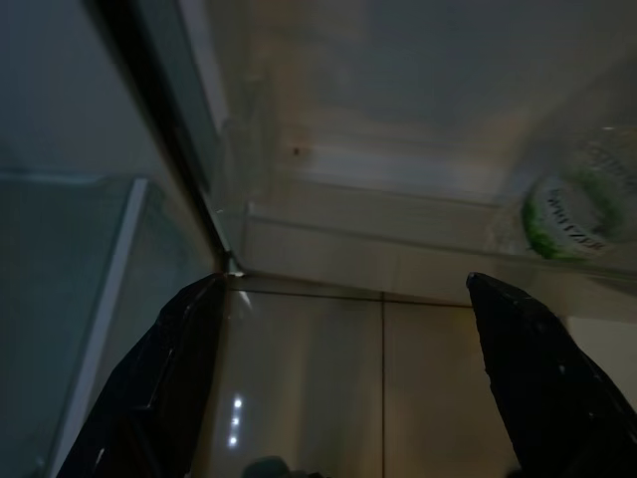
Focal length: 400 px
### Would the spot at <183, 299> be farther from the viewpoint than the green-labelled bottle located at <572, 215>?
no

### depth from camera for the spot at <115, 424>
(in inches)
roughly 2.5 in

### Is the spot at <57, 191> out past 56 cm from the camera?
no

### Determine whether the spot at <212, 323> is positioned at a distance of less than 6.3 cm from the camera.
no

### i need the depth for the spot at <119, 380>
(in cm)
roughly 7.0 cm

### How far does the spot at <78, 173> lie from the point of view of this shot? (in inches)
roughly 10.8 in

